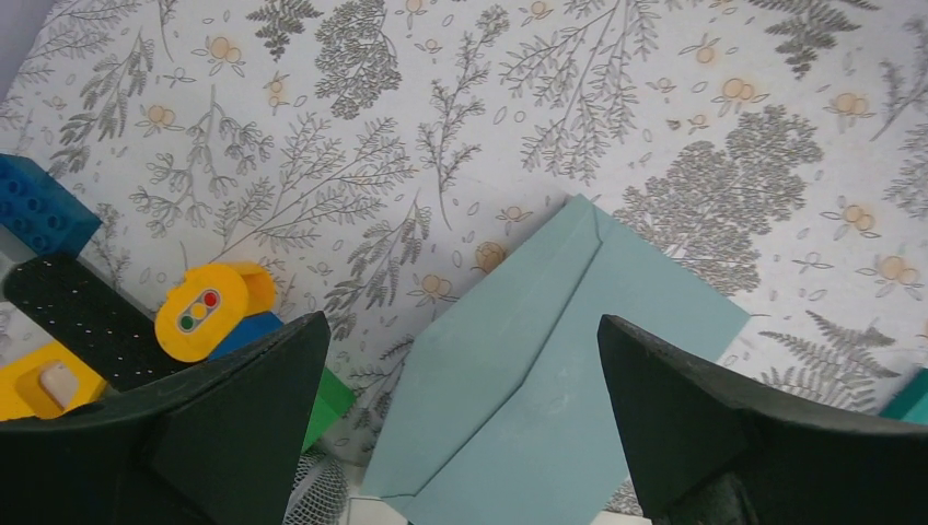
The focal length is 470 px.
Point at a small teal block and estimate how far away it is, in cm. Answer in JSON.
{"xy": [46, 218], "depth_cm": 27.7}
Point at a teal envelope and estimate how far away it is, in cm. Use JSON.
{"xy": [497, 453], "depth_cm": 28.1}
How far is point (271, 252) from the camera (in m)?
0.289
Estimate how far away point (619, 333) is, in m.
0.131
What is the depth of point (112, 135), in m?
0.294
